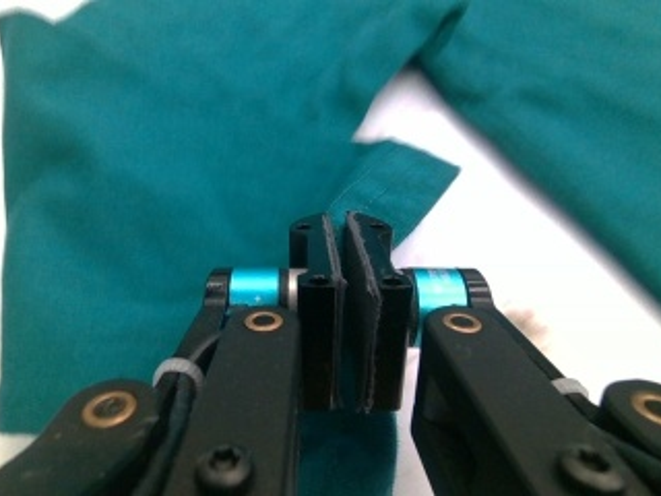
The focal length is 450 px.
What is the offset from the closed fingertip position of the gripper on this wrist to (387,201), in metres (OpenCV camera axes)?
(0.014, -0.020, 0.010)

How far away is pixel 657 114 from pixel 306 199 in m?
0.128

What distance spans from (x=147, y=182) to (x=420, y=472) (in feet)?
0.304

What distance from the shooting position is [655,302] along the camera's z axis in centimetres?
12.6

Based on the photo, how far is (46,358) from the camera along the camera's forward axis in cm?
8.7

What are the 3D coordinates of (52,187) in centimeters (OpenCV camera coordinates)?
(-7.1, -1.6, 11.0)

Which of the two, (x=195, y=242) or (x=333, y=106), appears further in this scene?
(x=333, y=106)

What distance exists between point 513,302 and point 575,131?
0.228ft

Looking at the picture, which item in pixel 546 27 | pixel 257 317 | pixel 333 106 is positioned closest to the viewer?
pixel 257 317

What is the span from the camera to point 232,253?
0.366 feet

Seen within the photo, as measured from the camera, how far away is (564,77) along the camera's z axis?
16.8 centimetres

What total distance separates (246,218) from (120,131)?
0.150 ft

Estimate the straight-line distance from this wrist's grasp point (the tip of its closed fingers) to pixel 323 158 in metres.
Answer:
0.043

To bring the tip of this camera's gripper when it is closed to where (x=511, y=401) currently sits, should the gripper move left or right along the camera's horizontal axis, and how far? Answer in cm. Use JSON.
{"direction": "right", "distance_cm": 2.2}

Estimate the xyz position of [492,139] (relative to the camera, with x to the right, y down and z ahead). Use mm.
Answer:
(54, -36, 154)

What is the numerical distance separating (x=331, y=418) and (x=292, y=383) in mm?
32

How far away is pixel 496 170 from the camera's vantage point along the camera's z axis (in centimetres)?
14.8

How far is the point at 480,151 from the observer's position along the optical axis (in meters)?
0.152

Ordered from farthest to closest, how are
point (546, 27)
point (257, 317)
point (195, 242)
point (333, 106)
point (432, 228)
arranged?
1. point (546, 27)
2. point (333, 106)
3. point (432, 228)
4. point (195, 242)
5. point (257, 317)

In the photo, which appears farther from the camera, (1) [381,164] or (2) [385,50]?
(2) [385,50]

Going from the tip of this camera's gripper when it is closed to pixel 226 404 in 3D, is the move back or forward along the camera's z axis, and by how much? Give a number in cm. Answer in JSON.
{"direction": "back", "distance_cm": 5.9}

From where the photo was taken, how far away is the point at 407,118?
0.159 m

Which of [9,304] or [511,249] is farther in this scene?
[511,249]

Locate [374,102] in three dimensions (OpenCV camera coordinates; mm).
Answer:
(15, -52, 162)

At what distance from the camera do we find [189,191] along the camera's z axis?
11.9 centimetres

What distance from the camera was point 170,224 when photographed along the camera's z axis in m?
0.110
